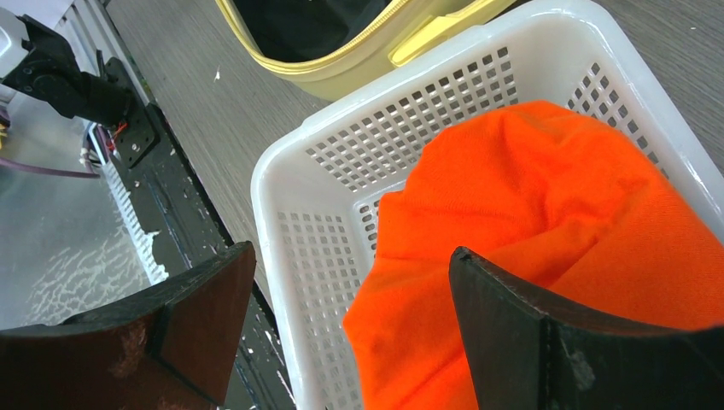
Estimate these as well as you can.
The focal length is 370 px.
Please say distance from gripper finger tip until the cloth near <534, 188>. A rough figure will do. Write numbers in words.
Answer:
Twelve centimetres
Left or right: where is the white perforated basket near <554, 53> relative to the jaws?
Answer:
Right
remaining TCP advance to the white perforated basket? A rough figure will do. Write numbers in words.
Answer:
Fifteen centimetres
